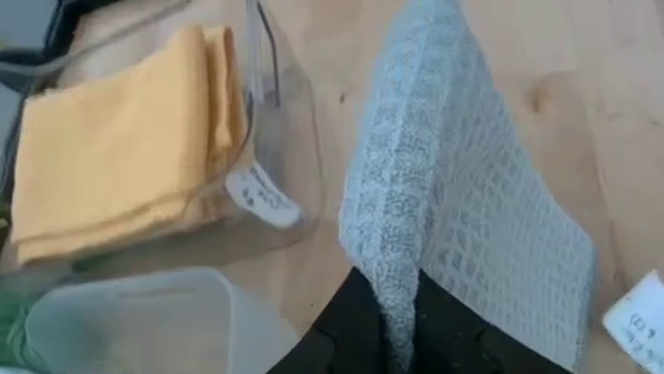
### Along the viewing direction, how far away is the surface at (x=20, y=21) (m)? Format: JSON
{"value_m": 2.527}

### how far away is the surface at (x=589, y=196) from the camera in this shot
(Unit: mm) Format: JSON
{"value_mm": 239}

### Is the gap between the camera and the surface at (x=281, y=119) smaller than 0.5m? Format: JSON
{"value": true}

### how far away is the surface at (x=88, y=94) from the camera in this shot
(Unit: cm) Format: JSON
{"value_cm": 33.4}

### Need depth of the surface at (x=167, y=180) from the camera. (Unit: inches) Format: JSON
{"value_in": 10.3}

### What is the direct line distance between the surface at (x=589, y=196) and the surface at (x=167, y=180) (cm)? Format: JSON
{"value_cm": 23.1}

